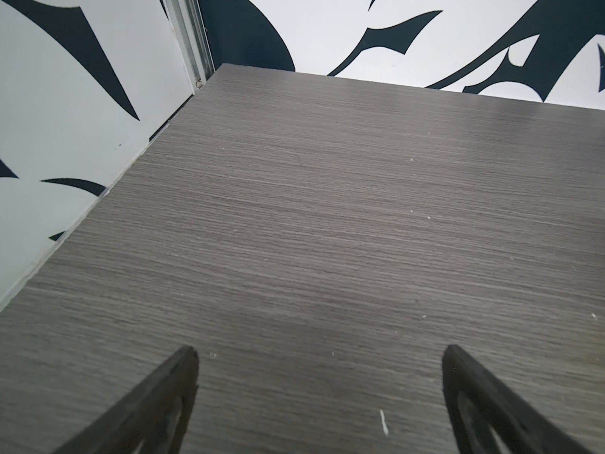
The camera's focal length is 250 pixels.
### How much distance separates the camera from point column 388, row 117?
12.9 inches

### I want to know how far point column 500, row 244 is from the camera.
8.0 inches

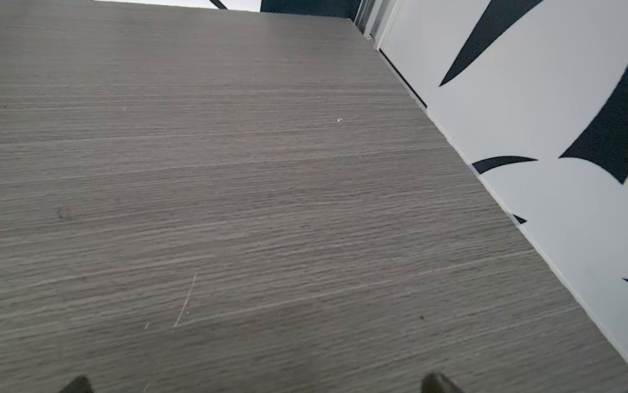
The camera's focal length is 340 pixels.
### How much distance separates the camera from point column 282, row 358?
6.3 inches

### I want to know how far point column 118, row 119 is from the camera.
8.9 inches

